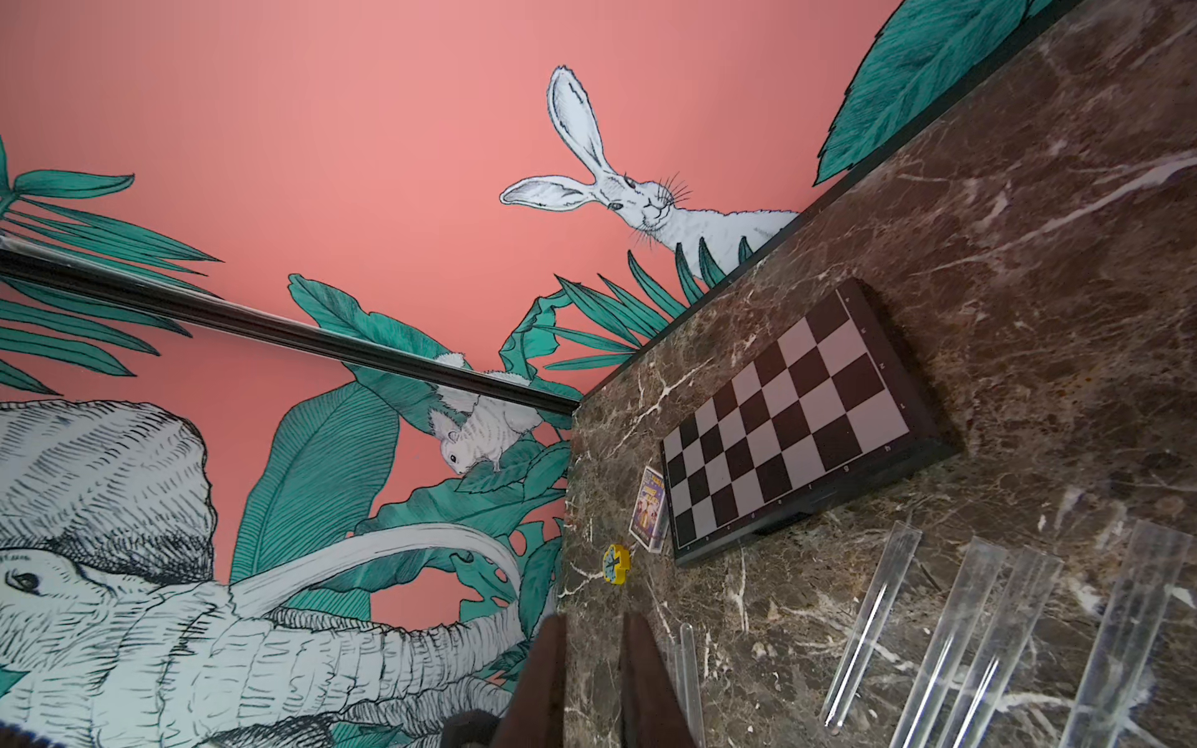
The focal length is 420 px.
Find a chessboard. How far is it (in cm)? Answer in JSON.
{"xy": [820, 424], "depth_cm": 33.4}
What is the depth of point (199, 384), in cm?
69.4
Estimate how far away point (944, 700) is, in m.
0.249
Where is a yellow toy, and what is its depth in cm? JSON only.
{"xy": [617, 562], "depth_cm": 59.1}
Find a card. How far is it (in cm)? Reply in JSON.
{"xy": [646, 528], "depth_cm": 53.9}
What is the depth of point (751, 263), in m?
0.513
